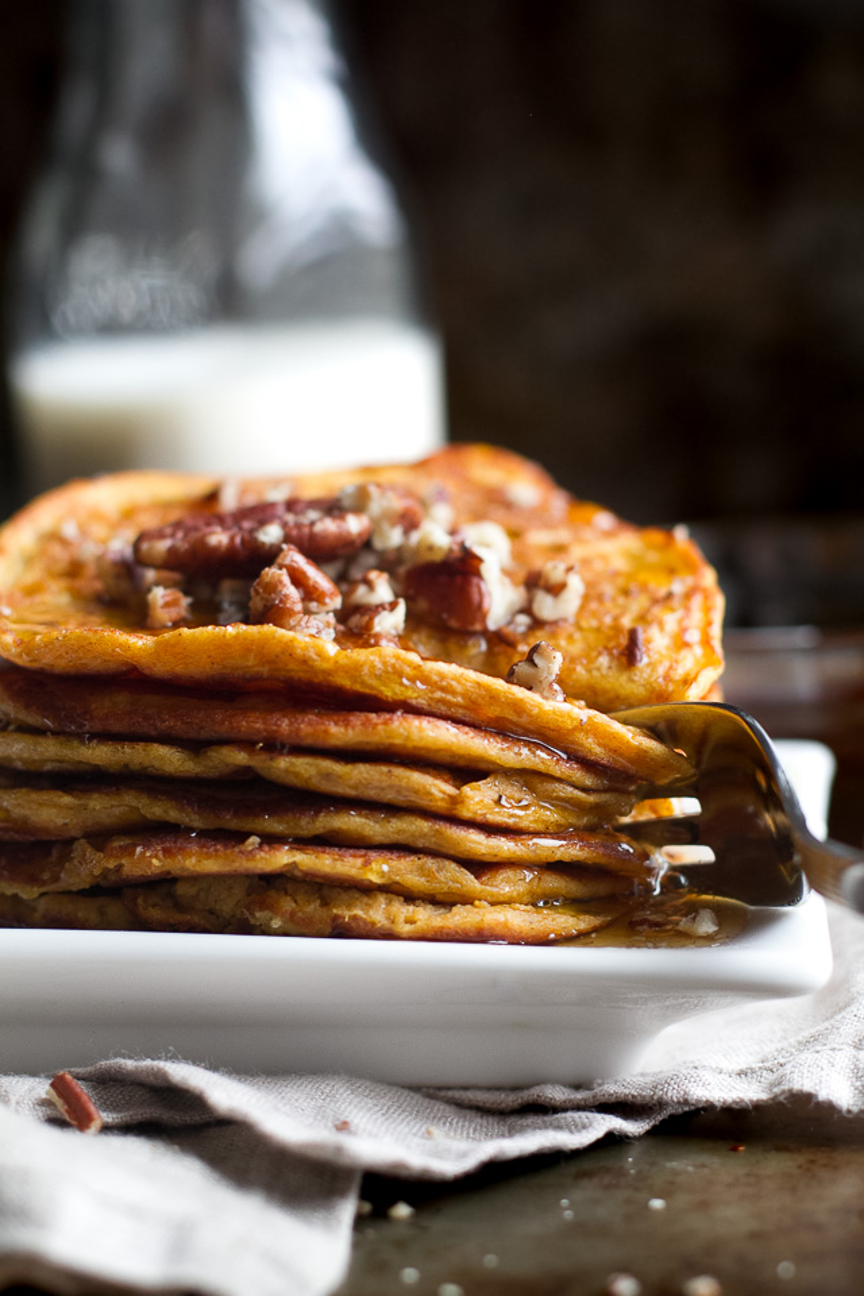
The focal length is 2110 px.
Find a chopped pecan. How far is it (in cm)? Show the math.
Position in the image: (253, 537)
Edges: (134, 551), (371, 524)
Span in pixels = sqrt((371 - 134)**2 + (551 - 524)**2) = 239 px
True span ~ 3.2 cm
Distance = focal length * true span / span in pixels = 2110 * 3.2 / 239 = 28.3 cm
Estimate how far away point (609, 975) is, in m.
0.246
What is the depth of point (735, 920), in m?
0.259
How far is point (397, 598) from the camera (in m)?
0.279
